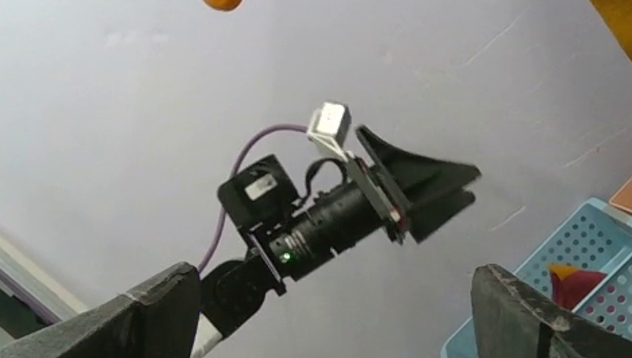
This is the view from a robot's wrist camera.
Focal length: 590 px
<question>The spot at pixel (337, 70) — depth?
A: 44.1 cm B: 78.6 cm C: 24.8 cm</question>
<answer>B</answer>
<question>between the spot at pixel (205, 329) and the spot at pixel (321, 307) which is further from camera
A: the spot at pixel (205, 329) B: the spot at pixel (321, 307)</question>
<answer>B</answer>
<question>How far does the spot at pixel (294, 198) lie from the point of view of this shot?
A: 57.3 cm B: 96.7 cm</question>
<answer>A</answer>
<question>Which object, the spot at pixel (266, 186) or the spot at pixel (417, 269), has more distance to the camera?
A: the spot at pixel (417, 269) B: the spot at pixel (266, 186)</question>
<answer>A</answer>
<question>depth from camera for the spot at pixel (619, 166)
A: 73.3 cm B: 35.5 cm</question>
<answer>A</answer>
